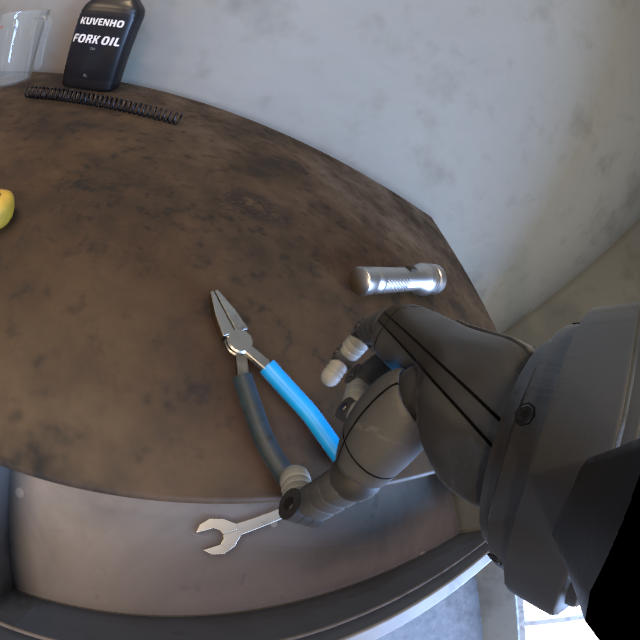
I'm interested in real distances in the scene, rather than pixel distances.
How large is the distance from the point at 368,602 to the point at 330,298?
31.4 cm

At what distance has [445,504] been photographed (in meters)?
0.389

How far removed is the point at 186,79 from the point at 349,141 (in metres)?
0.371

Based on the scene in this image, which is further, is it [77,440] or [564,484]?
[77,440]

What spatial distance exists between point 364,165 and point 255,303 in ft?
1.770

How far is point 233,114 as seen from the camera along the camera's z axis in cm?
45.0

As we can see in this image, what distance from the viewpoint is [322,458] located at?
0.572 ft

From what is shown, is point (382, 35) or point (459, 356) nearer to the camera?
point (459, 356)

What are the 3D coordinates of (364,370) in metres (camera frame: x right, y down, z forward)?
(0.022, 0.025, 0.143)

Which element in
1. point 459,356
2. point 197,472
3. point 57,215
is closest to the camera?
point 459,356

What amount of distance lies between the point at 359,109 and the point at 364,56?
0.121 meters

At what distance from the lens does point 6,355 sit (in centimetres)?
9.2

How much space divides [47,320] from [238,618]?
297 mm

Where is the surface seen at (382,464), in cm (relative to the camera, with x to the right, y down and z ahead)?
(1.8, 4.1, 7.4)

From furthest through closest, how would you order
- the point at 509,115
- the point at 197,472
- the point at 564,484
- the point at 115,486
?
the point at 509,115, the point at 197,472, the point at 115,486, the point at 564,484

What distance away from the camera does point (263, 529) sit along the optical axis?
9.75 inches

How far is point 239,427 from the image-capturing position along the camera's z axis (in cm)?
15.8

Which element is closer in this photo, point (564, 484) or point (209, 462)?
point (564, 484)

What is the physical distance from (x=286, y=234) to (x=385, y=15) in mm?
503

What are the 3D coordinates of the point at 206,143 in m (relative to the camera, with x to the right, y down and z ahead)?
(-0.158, -0.245, 0.327)

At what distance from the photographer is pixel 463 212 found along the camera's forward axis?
739 millimetres

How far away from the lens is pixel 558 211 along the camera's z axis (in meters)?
0.737

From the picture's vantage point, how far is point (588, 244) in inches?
34.94
